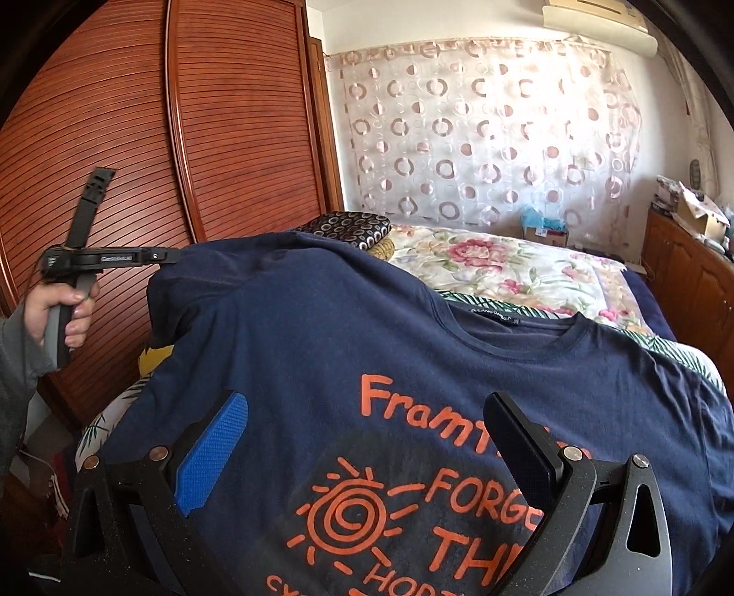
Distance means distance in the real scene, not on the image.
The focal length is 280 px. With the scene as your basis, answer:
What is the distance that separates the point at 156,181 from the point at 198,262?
1.907 feet

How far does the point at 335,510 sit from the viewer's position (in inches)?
6.18

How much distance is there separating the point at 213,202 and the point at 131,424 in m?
0.821

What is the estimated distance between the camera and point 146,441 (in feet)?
0.666

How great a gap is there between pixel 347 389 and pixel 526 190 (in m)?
1.907

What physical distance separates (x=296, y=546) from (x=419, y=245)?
46.89 inches

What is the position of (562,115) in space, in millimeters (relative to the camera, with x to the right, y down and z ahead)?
(1230, -1237, 1136)

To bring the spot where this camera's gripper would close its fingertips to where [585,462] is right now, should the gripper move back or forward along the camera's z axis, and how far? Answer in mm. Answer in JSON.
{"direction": "back", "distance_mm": 70}

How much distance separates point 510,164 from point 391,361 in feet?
6.086

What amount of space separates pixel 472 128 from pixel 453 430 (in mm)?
1953

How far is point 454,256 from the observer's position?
3.546 ft

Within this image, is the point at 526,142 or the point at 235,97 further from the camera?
the point at 526,142

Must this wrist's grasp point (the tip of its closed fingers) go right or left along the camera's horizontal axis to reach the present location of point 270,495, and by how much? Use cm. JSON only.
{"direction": "left", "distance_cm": 6.9}

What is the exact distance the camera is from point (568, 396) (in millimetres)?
199

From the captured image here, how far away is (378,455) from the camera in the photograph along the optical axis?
0.192 m

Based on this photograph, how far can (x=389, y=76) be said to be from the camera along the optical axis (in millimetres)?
1522

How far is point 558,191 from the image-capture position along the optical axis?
1.431m

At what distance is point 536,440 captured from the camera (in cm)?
7.6

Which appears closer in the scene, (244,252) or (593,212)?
(244,252)

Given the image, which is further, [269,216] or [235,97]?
[269,216]

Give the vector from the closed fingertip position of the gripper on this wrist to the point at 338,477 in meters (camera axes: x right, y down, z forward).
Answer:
(-0.019, 0.079, 0.050)

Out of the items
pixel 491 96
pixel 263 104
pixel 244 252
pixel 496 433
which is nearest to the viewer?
pixel 496 433

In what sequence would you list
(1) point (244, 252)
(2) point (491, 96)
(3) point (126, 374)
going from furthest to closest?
(2) point (491, 96), (3) point (126, 374), (1) point (244, 252)

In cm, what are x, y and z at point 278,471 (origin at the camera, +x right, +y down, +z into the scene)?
(-6.5, 11.9, 18.7)

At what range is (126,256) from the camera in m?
0.237

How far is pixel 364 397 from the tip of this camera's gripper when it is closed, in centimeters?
11.8

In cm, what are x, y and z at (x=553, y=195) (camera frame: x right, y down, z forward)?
(123.3, -77.3, 146.5)
